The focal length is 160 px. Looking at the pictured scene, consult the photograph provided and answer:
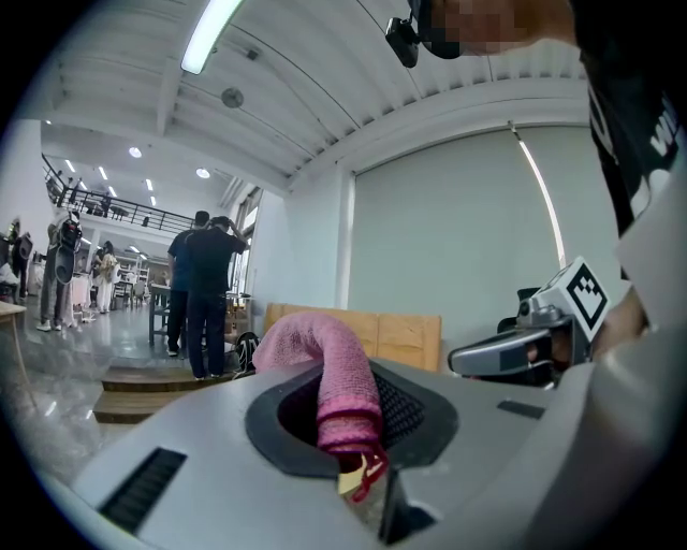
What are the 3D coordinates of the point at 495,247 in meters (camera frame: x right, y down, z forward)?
(1.063, -0.195, 0.894)

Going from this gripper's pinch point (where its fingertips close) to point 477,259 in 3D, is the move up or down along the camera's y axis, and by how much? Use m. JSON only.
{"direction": "up", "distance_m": 0.166}

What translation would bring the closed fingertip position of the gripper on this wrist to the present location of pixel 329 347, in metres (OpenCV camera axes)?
(-0.017, -0.011, -0.020)

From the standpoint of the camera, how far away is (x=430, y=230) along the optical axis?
1202 millimetres

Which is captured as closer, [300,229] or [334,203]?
[334,203]

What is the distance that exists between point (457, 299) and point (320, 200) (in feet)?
5.71

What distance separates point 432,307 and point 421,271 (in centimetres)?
29.4

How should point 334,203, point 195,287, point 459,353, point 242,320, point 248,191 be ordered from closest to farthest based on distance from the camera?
point 459,353
point 195,287
point 334,203
point 242,320
point 248,191

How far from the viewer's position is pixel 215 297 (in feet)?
4.30

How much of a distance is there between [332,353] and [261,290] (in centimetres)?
270.1

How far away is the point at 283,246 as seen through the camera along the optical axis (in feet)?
7.14

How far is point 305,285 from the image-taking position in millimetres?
1734

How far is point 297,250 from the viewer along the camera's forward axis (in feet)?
6.36

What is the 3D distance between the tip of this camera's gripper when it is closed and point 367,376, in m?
0.04

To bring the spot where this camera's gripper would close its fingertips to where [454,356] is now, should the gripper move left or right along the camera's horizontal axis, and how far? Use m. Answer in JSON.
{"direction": "right", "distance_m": 0.098}

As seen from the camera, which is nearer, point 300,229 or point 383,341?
point 383,341

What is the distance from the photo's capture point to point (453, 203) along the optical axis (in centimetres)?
111.1

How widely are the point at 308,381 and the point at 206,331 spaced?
182.9 centimetres

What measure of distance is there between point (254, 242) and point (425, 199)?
120.27 inches

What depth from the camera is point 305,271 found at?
1773 mm

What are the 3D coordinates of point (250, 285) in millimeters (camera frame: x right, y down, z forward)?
(-1739, 186, 2731)

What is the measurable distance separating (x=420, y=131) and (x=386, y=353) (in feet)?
6.69

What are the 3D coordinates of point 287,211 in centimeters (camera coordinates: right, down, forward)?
(-89.1, -98.6, 231.3)

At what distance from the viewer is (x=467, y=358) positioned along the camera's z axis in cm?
11.7

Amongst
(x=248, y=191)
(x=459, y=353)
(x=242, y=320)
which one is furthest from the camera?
(x=248, y=191)

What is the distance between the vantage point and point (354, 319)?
122.4cm

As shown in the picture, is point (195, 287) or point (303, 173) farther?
point (303, 173)
